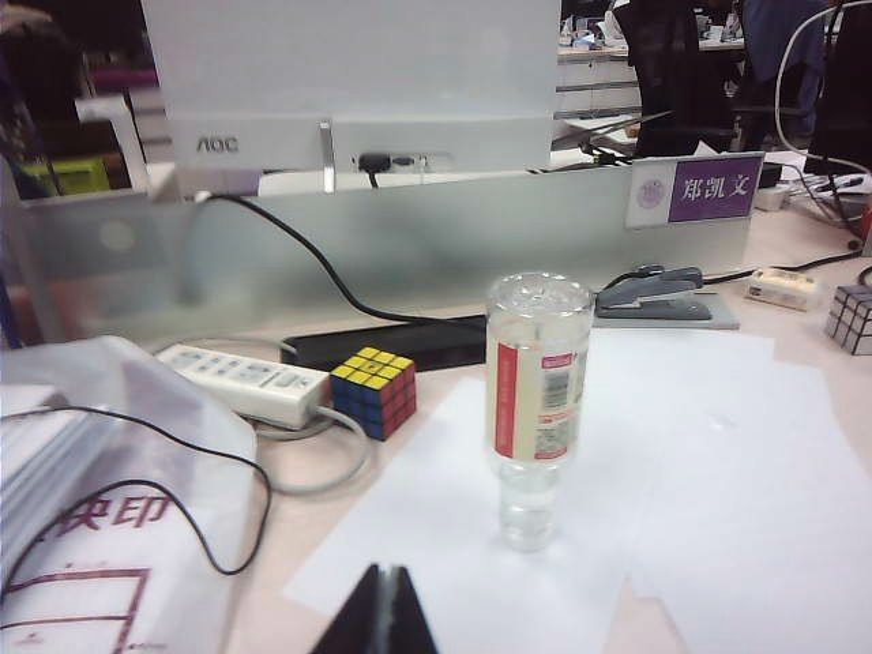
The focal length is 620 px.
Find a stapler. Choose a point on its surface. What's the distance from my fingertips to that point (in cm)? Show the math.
Where the fingertips would meet: pixel (387, 576), depth ~ 9.5 cm
Stapler: pixel (661, 296), depth ~ 74.7 cm
Forward = object depth - fingertip depth = 74.7 - 9.5 = 65.2 cm
Right of the fingertips ~ 26.7 cm
Down from the fingertips ~ -7.7 cm
Total distance = sqrt(forward**2 + right**2 + down**2) = sqrt(65.2**2 + 26.7**2 + (-7.7)**2) = 70.9 cm
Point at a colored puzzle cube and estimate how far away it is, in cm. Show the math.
Location: (374, 384)
Opposite edges: (345, 362), (410, 413)
Span in pixels = sqrt((410 - 345)**2 + (413 - 362)**2) = 83 px
True span ~ 7.9 cm
Depth = focal length * true span / span in pixels = 620 * 7.9 / 83 = 59.0 cm
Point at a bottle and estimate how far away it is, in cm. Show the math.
Location: (540, 312)
Opposite edges: (488, 410), (578, 413)
Span in pixels = sqrt((578 - 488)**2 + (413 - 410)**2) = 90 px
True span ~ 5.6 cm
Depth = focal length * true span / span in pixels = 620 * 5.6 / 90 = 38.6 cm
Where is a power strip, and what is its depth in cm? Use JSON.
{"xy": [282, 394], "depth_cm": 55.8}
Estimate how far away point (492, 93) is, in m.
0.833
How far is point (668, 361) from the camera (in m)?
0.676
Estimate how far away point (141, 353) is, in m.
0.560
